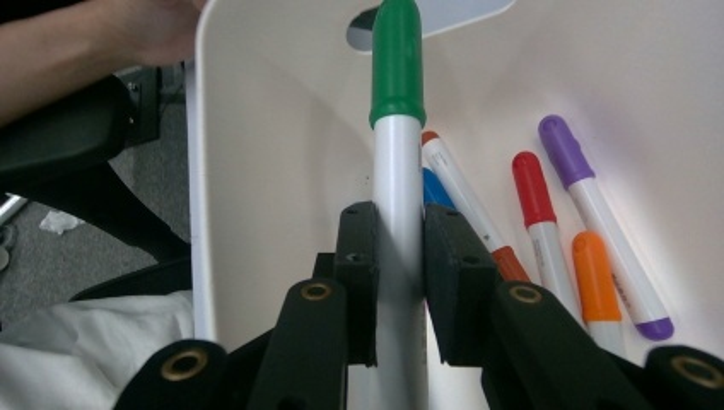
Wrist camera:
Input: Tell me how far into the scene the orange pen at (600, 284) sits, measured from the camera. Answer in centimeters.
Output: 18.6
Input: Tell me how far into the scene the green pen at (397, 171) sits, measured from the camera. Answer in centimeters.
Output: 10.2
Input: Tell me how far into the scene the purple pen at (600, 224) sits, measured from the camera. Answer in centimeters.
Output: 20.0
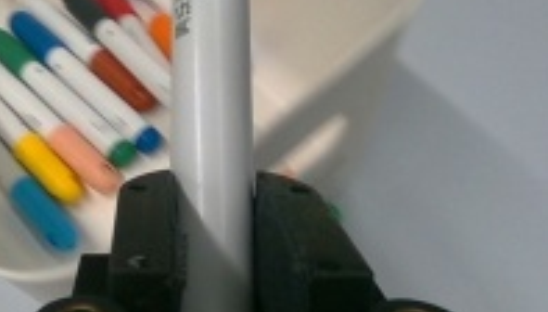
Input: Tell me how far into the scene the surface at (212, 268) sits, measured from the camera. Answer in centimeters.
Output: 9.3
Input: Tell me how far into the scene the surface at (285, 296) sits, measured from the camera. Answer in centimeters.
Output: 8.2
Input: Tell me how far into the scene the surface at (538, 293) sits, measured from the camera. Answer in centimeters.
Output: 30.7
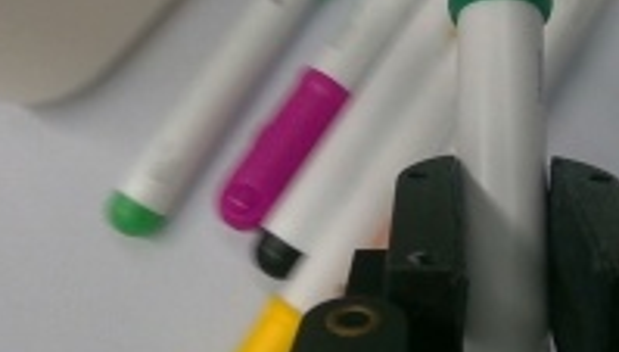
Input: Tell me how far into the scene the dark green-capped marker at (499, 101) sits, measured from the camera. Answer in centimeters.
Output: 9.6
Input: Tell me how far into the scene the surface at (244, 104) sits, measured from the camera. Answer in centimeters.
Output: 20.9
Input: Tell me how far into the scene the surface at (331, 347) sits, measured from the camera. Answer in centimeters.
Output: 6.6
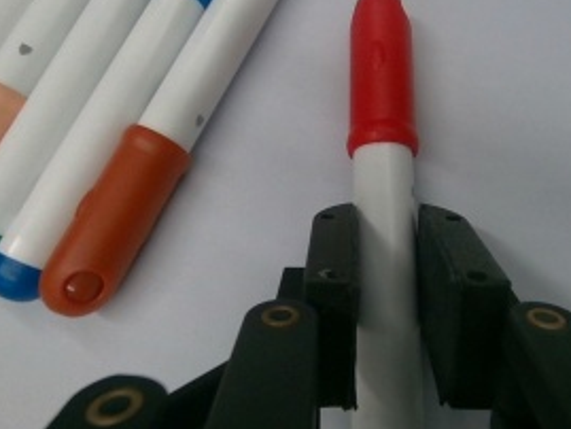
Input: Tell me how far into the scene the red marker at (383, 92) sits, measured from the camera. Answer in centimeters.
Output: 9.2
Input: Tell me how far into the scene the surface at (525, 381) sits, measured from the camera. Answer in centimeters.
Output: 5.8
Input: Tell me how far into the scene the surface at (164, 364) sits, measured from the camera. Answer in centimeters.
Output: 11.7
